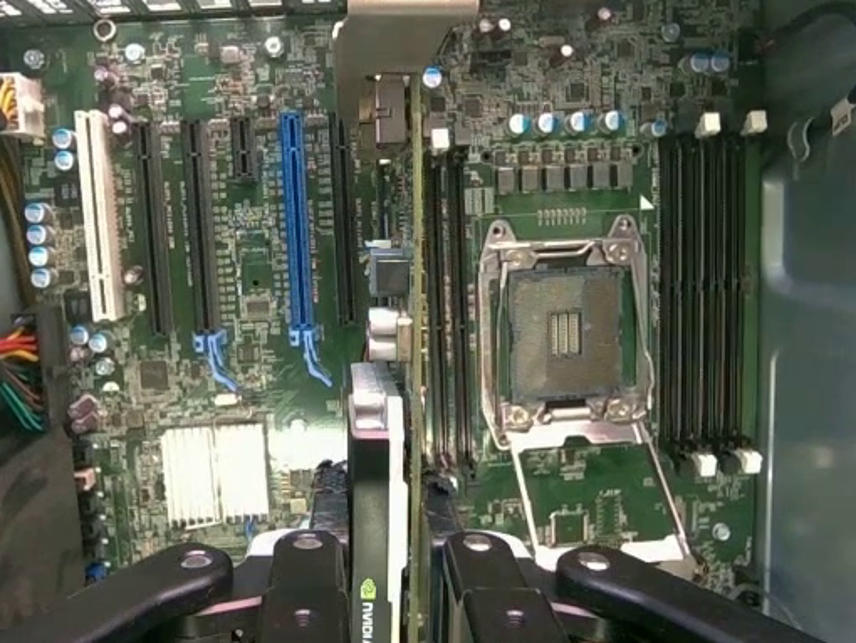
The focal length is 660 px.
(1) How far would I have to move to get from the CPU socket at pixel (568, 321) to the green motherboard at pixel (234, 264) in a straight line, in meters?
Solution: 0.149 m
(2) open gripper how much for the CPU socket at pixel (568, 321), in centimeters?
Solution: 7.5 cm
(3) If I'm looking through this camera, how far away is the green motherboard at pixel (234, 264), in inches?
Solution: 11.2 in
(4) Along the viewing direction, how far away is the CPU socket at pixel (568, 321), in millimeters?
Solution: 293 mm
